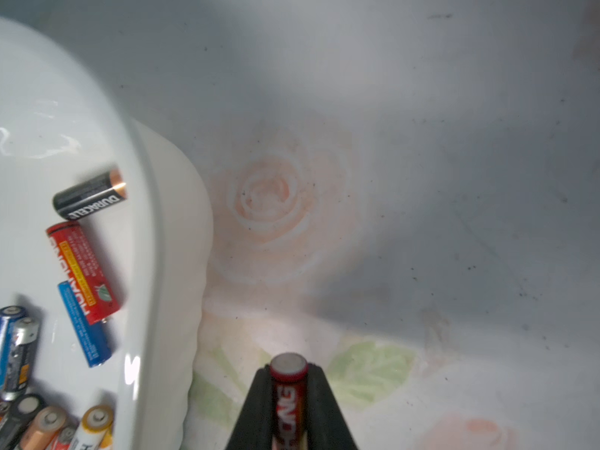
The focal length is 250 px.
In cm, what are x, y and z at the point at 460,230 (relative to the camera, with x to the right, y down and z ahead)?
(7.1, 0.2, 11.9)

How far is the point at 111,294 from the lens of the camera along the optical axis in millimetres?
123

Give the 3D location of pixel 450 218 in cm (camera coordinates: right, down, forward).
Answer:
(6.7, -0.3, 11.8)

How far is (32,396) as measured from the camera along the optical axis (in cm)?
13.3

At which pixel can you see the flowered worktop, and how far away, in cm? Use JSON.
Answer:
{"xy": [426, 194], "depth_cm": 11.8}

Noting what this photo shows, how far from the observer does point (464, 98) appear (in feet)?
0.38

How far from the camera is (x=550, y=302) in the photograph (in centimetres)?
12.0

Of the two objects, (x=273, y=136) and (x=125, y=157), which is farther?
(x=273, y=136)

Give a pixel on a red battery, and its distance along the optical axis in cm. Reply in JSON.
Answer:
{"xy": [287, 398], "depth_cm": 8.0}

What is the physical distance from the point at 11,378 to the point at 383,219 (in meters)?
0.22

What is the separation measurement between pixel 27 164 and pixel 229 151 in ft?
0.37

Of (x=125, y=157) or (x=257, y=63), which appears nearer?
(x=125, y=157)

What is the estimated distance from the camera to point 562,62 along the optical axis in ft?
0.37

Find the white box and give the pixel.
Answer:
(169, 273)

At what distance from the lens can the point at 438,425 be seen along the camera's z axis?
126 millimetres

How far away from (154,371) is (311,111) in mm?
110

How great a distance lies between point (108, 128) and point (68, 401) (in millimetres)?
169

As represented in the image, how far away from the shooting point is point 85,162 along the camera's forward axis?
122mm

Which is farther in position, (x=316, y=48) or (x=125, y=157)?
(x=316, y=48)

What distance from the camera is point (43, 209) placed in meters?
0.12
